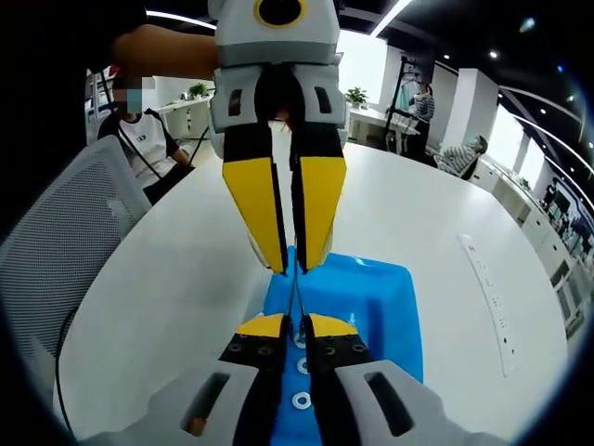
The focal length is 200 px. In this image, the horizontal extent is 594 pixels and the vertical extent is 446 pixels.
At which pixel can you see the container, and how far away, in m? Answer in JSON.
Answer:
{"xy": [380, 296], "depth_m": 0.183}

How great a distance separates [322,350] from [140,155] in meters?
0.880

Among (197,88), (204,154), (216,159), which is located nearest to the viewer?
(216,159)

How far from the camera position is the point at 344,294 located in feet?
0.622

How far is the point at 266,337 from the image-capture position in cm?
7.8

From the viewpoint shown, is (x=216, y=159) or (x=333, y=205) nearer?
(x=333, y=205)

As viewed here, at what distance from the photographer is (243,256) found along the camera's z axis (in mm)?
222

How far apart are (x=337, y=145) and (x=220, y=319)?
173 mm

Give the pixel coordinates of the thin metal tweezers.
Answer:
[294, 289]

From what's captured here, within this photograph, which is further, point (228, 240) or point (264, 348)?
point (228, 240)

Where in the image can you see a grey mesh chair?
(64, 270)

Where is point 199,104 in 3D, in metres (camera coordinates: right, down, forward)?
(-1.679, -2.078, 2.539)

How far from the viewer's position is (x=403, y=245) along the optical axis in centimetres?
26.6

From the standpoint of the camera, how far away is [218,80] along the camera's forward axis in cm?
8.9

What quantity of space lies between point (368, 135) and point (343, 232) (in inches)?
108.06

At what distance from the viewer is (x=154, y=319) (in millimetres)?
143

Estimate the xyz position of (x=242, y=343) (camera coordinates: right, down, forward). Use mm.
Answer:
(-24, 50, 71)

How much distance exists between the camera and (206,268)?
20.3 cm

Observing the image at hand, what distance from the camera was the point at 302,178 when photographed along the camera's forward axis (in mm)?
78
